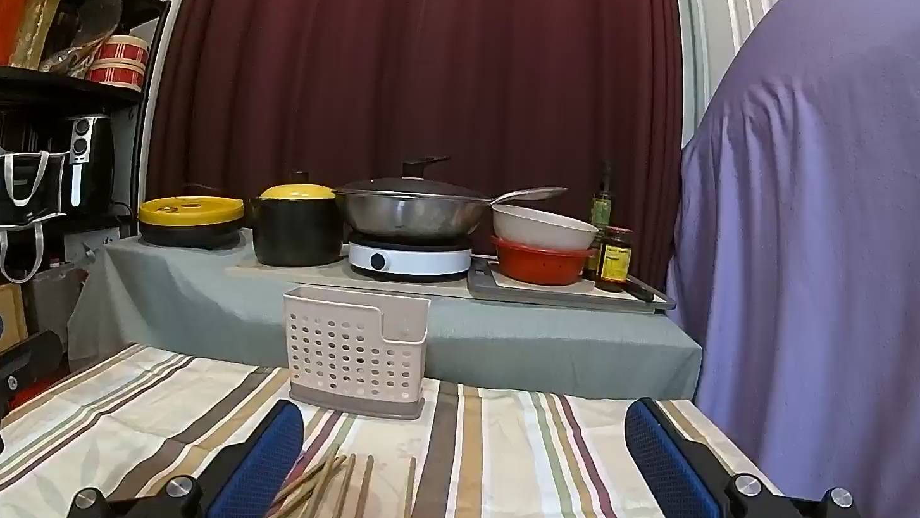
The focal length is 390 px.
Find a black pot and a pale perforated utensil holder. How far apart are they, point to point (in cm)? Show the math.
Black pot: pixel (297, 223), depth ≈ 74.5 cm
Pale perforated utensil holder: pixel (357, 346), depth ≈ 45.8 cm
Gap across the image ≈ 29.9 cm
Depth gap = 74.5 − 45.8 = 28.7 cm
Straight-line distance = √(gap across the image² + depth gap²) = √(29.9² + 28.7²) = 41.4 cm
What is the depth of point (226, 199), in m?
0.895
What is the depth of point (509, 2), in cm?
94.7
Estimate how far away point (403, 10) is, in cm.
96.4
